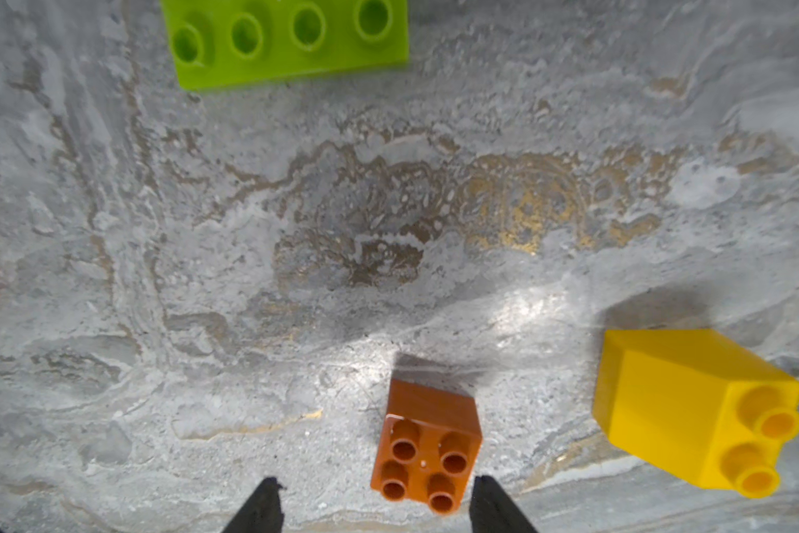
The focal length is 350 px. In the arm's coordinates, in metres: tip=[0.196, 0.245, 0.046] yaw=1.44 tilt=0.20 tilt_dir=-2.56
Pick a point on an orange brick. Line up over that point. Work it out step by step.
Orange brick: pixel (432, 432)
Where the gripper would land: (390, 450)
Error right in the image ≈ 0.013 m
Error up in the image ≈ 0.005 m
Image right, in the arm's axes = (cos(yaw), sin(yaw)) = (cos(1.44), sin(1.44)) = (0.130, 0.991)
Image up, in the arm's axes = (-sin(yaw), cos(yaw)) = (-0.991, 0.130)
Move = error right × image right + error up × image up = 0.013 × (0.130, 0.991) + 0.005 × (-0.991, 0.130) = (-0.003, 0.014) m
Goal = tip + move = (0.196, 0.245) + (-0.003, 0.014) = (0.193, 0.259) m
Distance to move = √((-0.003)² + 0.014²) = 0.014 m
Lined up to begin with (within 0.02 m)? 0.014 < 0.02, so yes
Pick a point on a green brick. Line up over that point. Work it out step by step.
Green brick: pixel (238, 39)
Where the gripper would land: (390, 450)
Error right in the image ≈ -0.043 m
Error up in the image ≈ 0.109 m
Image right, in the arm's axes = (cos(yaw), sin(yaw)) = (cos(1.44), sin(1.44)) = (0.130, 0.991)
Image up, in the arm's axes = (-sin(yaw), cos(yaw)) = (-0.991, 0.130)
Move = error right × image right + error up × image up = -0.043 × (0.130, 0.991) + 0.109 × (-0.991, 0.130) = (-0.114, -0.028) m
Goal = tip + move = (0.196, 0.245) + (-0.114, -0.028) = (0.082, 0.217) m
Distance to move = √((-0.114)² + (-0.028)²) = 0.117 m
Lined up to begin with (within 0.02 m)? 0.117 ≥ 0.02, so no
